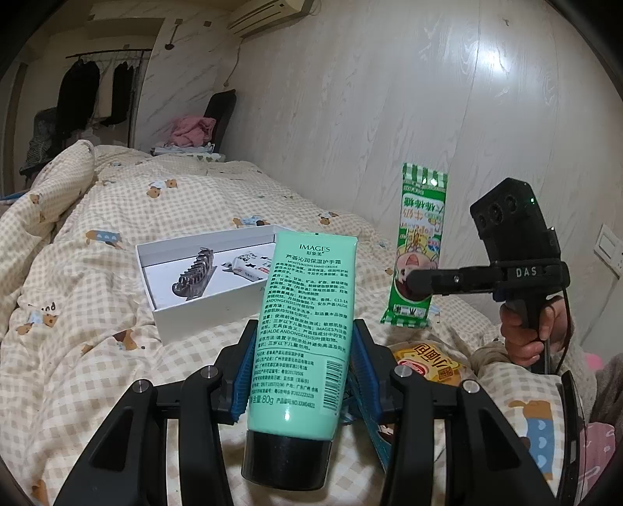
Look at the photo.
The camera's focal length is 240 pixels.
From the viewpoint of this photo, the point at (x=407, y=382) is 6.9cm away.
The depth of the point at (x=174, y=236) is 38.6cm.
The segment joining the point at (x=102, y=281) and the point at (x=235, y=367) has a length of 25.7cm.
